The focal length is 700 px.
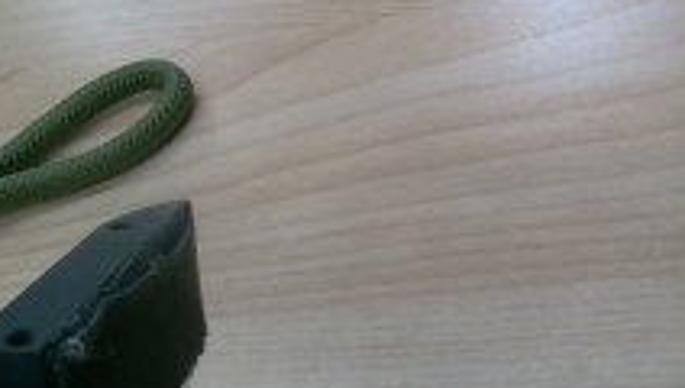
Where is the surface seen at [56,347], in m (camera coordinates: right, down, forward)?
(-0.026, 0.014, 0.068)

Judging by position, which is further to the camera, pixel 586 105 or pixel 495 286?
pixel 586 105

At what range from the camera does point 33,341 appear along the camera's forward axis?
69mm

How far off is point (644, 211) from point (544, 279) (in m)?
0.024

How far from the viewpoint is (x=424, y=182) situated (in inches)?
5.74

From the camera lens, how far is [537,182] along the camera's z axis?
5.43 inches

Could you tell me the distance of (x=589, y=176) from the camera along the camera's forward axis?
0.444ft

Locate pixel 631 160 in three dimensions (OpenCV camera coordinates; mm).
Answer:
(58, -7, 135)

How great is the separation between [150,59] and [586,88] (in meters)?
0.118

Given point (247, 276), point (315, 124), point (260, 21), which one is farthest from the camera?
point (260, 21)

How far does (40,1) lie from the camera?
23.6 centimetres

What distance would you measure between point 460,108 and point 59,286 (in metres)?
0.101

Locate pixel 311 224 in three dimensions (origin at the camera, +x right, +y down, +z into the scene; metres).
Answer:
(-0.006, 0.006, 0.147)

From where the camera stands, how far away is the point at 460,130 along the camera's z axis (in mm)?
152

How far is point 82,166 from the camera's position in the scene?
0.556 ft

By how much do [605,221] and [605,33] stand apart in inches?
2.09

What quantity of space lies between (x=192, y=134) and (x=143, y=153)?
0.040ft

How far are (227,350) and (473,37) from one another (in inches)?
3.66

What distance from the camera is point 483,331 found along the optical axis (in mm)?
122

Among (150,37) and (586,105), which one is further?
(150,37)

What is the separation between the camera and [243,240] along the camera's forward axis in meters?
0.150

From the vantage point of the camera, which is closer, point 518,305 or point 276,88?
point 518,305

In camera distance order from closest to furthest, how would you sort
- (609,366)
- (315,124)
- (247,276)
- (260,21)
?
(609,366) < (247,276) < (315,124) < (260,21)
